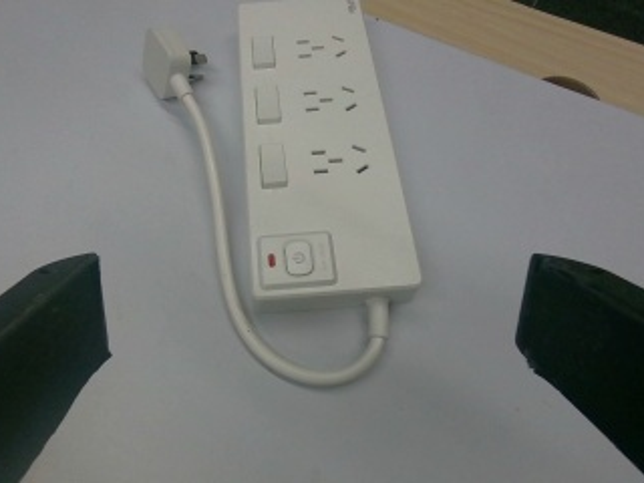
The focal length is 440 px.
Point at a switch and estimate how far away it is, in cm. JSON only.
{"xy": [268, 109], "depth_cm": 26.1}
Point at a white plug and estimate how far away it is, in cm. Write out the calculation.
Position in the image: (170, 59)
Edge pixels: (143, 63), (204, 63)
Size in pixels = 204 - 143 = 61 px
Real size ≈ 4.0 cm
Distance = focal length · real size / size in pixels = 440 · 4.0 / 61 = 28.9 cm
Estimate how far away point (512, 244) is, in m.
0.247
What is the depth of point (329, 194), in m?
0.237
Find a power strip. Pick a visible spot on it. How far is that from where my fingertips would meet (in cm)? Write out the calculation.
Where the fingertips would meet: at (303, 266), depth ≈ 11.2 cm
Power strip: at (331, 230), depth ≈ 22.8 cm
Ahead = object depth - fingertip depth = 22.8 - 11.2 = 11.6 cm
Right of the fingertips ≈ 2.3 cm
Down from the fingertips ≈ -1.2 cm
Straight-line distance = √(ahead² + right² + down²) = √(11.6² + 2.3² + (-1.2)²) = 11.9 cm
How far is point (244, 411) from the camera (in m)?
0.216
